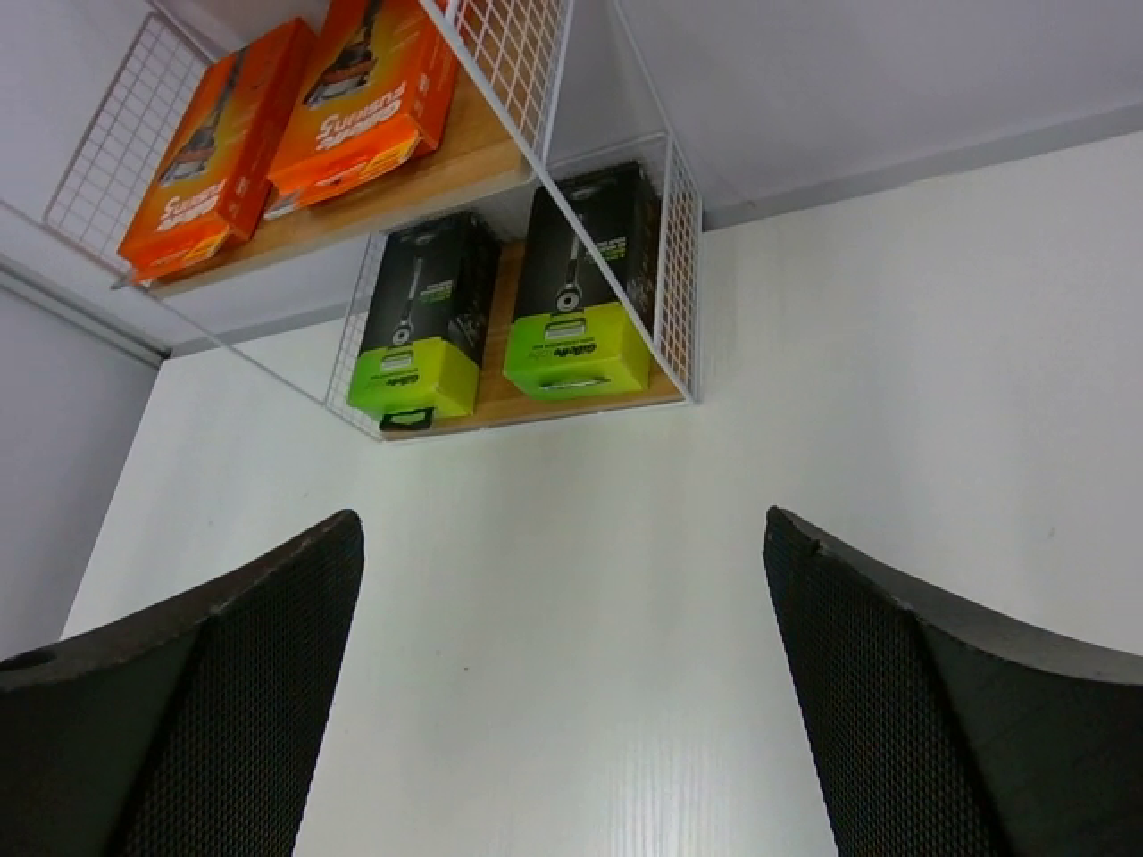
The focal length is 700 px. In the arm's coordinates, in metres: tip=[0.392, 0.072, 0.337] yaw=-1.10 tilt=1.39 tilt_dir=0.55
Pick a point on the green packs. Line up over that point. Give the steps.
Green packs: pixel (581, 295)
Spot straight below the gripper: (808, 708)
Gap right in the image ≈ -0.104 m
Gap up in the image ≈ 0.290 m
Image right, in the arm's axes = (cos(yaw), sin(yaw)) = (cos(-1.10), sin(-1.10)) = (0.454, -0.891)
Image up, in the arm's axes = (-sin(yaw), cos(yaw)) = (0.891, 0.454)
Move = gap right · image right + gap up · image up = -0.104 · (0.454, -0.891) + 0.290 · (0.891, 0.454) = (0.211, 0.224) m
Goal = tip + move = (0.392, 0.072) + (0.211, 0.224) = (0.603, 0.296) m
Length of the move = √(0.211² + 0.224²) = 0.308 m
Lined up before moving (within 0.02 m)? 0.308 ≥ 0.02, so no
